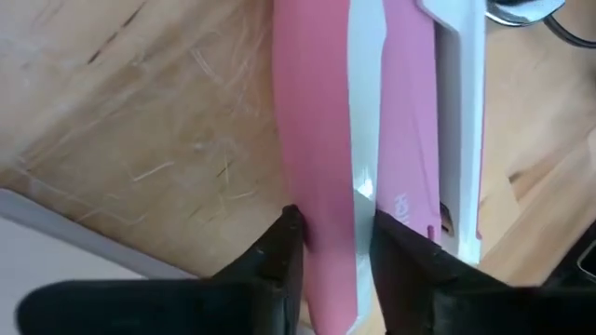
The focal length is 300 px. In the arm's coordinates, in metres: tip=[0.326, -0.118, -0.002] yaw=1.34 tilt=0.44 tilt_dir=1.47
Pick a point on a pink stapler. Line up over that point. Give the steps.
Pink stapler: at (379, 59)
Spot straight below the gripper: (328, 223)
Gap right in the picture: about 0.004 m
Gap up in the picture: about 0.055 m
Picture right, in the arm's axes = (cos(yaw), sin(yaw)) = (cos(1.34), sin(1.34)) = (0.229, 0.973)
Picture up, in the arm's axes = (-sin(yaw), cos(yaw)) = (-0.973, 0.229)
Move = gap right * picture right + gap up * picture up = 0.004 * (0.229, 0.973) + 0.055 * (-0.973, 0.229) = (-0.053, 0.016) m
New position = tip + move = (0.326, -0.118) + (-0.053, 0.016) = (0.273, -0.102) m
Length of the move = sqrt((-0.053)^2 + 0.016^2) = 0.055 m
Lined up to begin with (within 0.02 m)? 0.055 >= 0.02, so no
